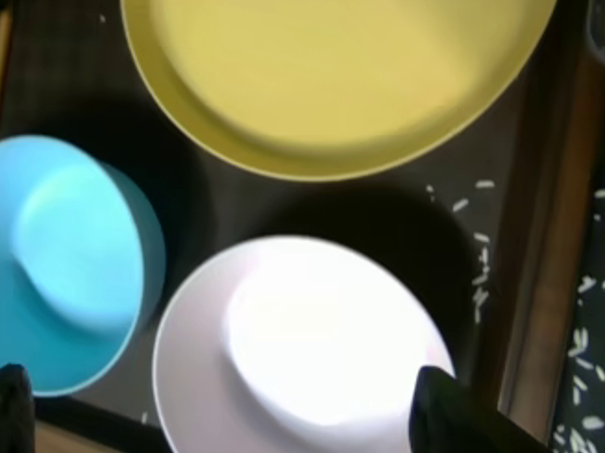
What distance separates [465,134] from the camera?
0.260 metres

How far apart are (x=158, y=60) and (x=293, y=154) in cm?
8.0

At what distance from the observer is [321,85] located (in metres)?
0.271

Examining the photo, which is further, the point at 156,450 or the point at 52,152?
the point at 156,450

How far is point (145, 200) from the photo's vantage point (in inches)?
11.20

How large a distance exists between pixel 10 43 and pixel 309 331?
225mm

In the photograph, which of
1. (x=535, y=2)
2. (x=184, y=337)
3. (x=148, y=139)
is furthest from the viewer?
(x=148, y=139)

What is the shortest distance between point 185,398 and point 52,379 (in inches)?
2.88

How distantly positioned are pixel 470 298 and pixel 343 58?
4.59 inches

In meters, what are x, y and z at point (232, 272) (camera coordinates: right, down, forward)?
(-0.031, 0.020, 0.260)

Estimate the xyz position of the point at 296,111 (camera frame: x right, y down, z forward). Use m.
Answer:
(-0.003, -0.053, 0.275)

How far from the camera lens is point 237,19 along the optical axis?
278 millimetres

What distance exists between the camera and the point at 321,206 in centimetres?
27.6

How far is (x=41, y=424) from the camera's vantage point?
1.052 feet

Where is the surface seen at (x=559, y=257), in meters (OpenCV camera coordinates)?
(0.100, 0.012, 0.255)

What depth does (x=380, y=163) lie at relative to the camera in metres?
0.256

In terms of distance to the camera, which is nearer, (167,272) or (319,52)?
(319,52)

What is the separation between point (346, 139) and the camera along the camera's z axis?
0.887 feet

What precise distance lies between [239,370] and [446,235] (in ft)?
0.366

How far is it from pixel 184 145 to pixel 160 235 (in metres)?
0.046

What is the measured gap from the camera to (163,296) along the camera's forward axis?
299mm

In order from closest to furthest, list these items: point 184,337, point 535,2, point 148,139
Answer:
point 535,2, point 184,337, point 148,139
